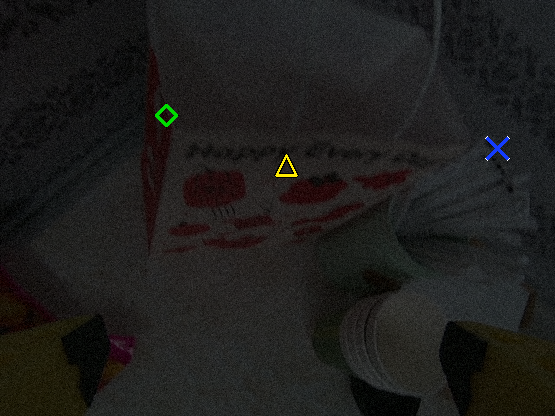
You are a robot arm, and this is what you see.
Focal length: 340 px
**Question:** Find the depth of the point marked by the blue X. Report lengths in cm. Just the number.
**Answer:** 49.0

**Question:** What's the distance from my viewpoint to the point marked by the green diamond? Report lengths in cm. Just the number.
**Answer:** 17.3

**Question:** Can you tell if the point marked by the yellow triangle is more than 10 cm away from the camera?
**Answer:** Yes.

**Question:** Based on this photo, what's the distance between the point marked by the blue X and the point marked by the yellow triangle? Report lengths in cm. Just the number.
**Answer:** 41.7

